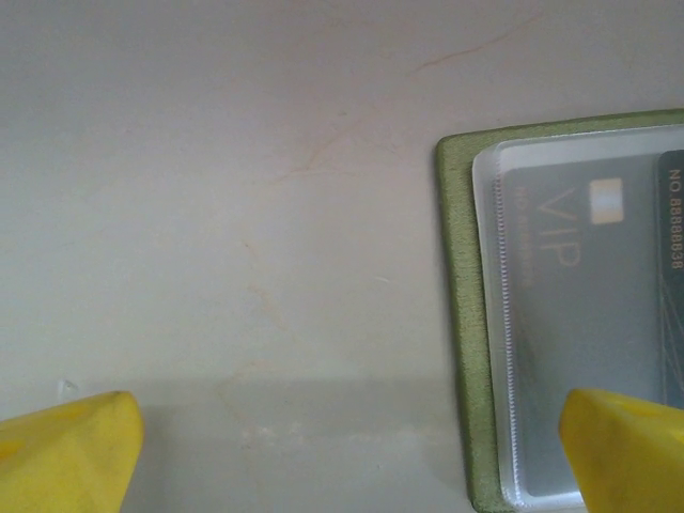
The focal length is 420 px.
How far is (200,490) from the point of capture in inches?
4.51

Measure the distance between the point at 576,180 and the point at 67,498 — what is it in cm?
13.4

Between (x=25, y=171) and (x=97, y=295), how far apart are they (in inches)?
1.42

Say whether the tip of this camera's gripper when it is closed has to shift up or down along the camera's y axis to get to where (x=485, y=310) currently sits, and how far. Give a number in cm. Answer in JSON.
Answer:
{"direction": "up", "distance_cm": 2.0}

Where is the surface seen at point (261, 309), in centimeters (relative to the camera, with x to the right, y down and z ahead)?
(-2.2, 1.4, 11.2)

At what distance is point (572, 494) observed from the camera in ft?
0.385

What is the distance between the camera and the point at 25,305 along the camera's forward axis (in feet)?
0.354

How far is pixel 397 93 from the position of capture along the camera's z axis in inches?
4.34

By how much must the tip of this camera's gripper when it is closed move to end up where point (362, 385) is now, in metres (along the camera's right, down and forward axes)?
(0.004, 0.001, 0.022)

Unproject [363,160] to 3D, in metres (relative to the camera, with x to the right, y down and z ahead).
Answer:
(0.006, -0.025, 0.111)

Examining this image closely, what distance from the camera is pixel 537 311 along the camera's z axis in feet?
0.372

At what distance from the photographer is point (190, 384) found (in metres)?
0.112

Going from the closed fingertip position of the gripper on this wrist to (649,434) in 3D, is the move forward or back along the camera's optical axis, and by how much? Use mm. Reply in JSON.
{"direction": "back", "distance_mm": 25}

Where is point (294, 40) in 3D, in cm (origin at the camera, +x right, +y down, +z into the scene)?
(-1.2, -5.6, 10.7)

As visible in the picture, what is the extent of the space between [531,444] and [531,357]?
2.4cm

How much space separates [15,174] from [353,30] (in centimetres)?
9.4

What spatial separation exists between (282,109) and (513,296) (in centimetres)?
7.9

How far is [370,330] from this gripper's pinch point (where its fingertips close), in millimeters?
26

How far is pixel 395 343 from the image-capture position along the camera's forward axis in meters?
0.115

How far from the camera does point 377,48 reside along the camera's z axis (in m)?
0.109

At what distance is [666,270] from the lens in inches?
4.26
